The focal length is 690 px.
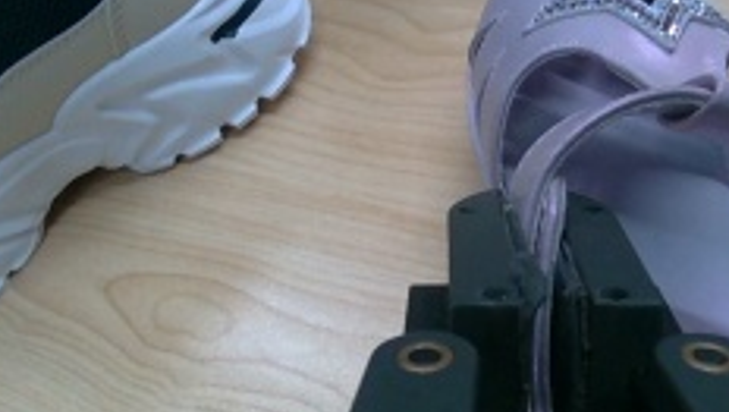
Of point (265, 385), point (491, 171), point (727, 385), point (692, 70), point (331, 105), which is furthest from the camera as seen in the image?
point (331, 105)

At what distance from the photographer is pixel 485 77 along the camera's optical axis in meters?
0.16

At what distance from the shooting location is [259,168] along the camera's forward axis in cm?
21.7

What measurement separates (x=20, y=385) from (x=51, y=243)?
4.7 cm

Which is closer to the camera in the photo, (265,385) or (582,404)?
(582,404)

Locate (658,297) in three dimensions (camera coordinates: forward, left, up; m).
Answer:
(0.074, -0.033, -0.010)

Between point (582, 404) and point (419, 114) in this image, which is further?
point (419, 114)

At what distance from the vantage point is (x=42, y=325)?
0.20 metres

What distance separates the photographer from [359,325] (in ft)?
0.57

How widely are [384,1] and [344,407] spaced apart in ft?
0.51

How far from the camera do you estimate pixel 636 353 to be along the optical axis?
7.3 cm

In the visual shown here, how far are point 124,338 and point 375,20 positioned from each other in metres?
0.13

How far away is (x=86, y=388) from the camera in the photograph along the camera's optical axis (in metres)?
0.19

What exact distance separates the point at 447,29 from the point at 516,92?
0.10 m

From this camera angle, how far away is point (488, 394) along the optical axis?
7.6 centimetres

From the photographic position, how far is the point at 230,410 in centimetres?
16.9

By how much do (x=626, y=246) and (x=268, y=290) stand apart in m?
0.12

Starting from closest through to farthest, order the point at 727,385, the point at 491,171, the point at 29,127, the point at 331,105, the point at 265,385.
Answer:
the point at 727,385
the point at 491,171
the point at 265,385
the point at 29,127
the point at 331,105

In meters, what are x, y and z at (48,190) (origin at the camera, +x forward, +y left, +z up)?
(0.217, 0.092, 0.005)

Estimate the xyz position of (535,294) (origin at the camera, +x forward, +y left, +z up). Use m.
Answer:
(0.085, -0.022, -0.011)

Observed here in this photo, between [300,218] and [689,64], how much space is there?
0.12 meters

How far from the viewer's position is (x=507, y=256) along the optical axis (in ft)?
0.28

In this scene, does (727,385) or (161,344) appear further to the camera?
(161,344)
